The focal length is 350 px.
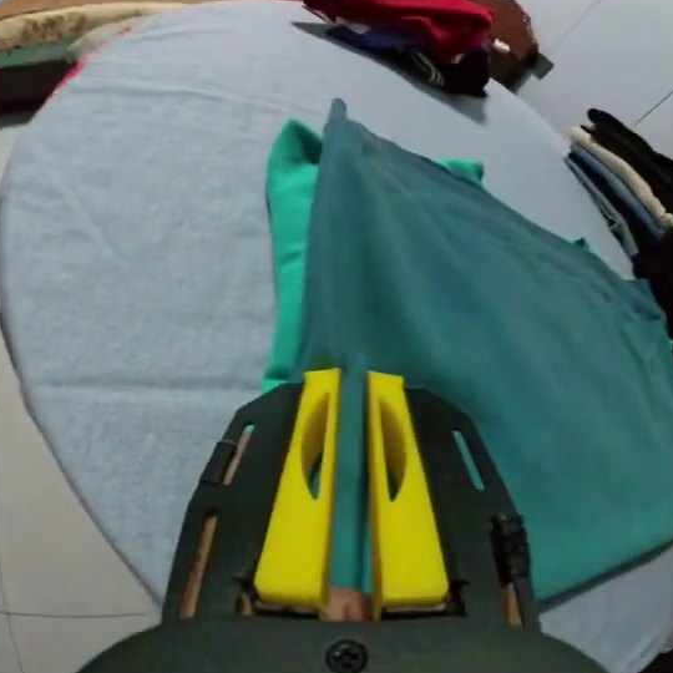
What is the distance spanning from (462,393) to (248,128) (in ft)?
0.817

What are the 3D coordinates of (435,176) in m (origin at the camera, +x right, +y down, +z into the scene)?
(0.090, -0.151, 0.305)

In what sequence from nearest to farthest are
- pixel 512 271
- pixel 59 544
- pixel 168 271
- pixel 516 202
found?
pixel 59 544, pixel 168 271, pixel 512 271, pixel 516 202

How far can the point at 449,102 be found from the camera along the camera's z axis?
1.545ft

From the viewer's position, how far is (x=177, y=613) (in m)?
0.049

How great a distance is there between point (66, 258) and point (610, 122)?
0.904 meters

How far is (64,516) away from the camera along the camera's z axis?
103 mm

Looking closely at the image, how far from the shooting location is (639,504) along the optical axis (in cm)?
20.1

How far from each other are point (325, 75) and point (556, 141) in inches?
27.58

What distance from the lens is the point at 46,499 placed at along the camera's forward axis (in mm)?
103

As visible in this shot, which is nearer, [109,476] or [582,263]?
[109,476]

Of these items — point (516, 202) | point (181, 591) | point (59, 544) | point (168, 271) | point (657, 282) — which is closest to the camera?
point (181, 591)

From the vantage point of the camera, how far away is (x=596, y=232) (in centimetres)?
50.1

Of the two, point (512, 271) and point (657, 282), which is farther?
point (657, 282)

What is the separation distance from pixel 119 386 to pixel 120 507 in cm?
5.1

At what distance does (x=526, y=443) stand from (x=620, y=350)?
229 millimetres

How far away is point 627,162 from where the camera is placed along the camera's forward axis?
518 millimetres

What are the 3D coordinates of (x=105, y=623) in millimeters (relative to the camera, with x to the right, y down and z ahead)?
(-93, 107, 88)

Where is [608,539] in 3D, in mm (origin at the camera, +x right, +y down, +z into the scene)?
(196, 137, 175)

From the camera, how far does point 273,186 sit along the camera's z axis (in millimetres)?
216

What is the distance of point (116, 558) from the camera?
0.103 m

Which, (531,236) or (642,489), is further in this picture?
(531,236)

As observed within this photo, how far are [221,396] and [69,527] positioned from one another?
87 millimetres
